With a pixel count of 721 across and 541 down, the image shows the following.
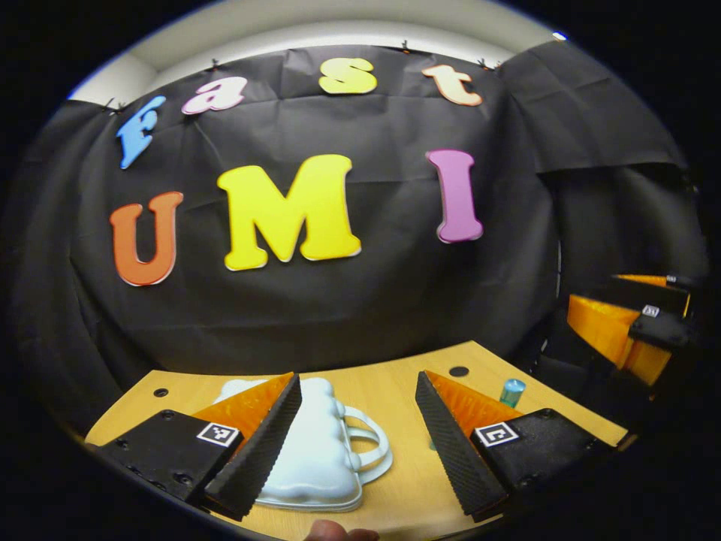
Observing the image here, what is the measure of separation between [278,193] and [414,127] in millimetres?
407

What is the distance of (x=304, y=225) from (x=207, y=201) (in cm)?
26.0

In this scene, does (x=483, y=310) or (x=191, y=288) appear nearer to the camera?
(x=191, y=288)

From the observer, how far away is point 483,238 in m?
0.60

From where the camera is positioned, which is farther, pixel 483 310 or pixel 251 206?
pixel 483 310

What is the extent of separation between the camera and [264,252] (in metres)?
0.52

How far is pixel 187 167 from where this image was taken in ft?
1.45

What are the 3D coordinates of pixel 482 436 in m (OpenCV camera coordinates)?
(0.043, 0.067, 0.056)

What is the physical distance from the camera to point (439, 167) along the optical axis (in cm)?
54.9

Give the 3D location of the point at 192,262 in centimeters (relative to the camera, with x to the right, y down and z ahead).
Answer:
(-42.2, -2.4, 49.1)

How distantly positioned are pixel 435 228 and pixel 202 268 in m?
0.60

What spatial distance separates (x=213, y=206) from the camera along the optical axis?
0.47 m

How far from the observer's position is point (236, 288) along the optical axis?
0.52 metres

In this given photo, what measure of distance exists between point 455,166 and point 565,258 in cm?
49.8

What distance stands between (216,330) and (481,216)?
31.66 inches

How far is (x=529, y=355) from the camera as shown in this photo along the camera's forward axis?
2.186ft

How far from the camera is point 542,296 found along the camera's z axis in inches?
25.16

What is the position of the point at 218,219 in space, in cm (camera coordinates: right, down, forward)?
(-34.0, -13.8, 48.4)

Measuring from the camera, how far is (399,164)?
1.747 ft

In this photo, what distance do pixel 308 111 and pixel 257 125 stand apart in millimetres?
136

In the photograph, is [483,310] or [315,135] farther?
[483,310]
